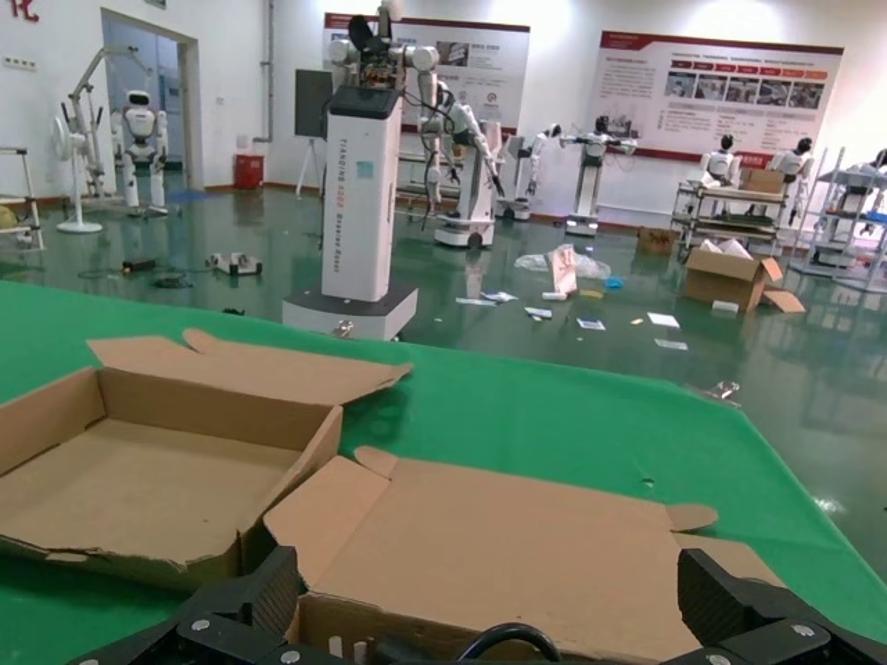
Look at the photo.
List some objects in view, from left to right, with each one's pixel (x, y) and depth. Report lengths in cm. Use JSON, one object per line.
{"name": "white pedestal fan", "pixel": [68, 146], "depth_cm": 476.7}
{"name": "white humanoid robot", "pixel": [148, 128], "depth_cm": 536.4}
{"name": "open brown cardboard box", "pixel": [157, 464], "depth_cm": 46.4}
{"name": "white mobile robot", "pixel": [234, 263], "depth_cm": 399.2}
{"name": "red box", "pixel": [248, 173], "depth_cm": 689.0}
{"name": "white mobile robot", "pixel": [356, 287], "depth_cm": 265.1}
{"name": "open brown cardboard box", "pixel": [430, 557], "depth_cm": 34.4}
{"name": "white humanoid robot", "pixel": [471, 225], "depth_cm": 548.0}
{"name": "red white wall poster", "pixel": [484, 65], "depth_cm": 673.9}
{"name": "white humanoid robot", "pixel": [519, 207], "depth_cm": 704.8}
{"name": "white humanoid robot", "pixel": [584, 220], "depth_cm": 689.3}
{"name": "clear plastic bag", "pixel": [588, 268], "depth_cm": 492.9}
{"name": "red white wall poster", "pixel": [677, 96], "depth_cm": 636.9}
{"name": "open brown cardboard box", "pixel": [711, 276], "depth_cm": 453.5}
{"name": "white humanoid robot", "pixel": [719, 166], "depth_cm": 591.4}
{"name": "white humanoid robot", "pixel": [796, 164], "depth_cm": 565.3}

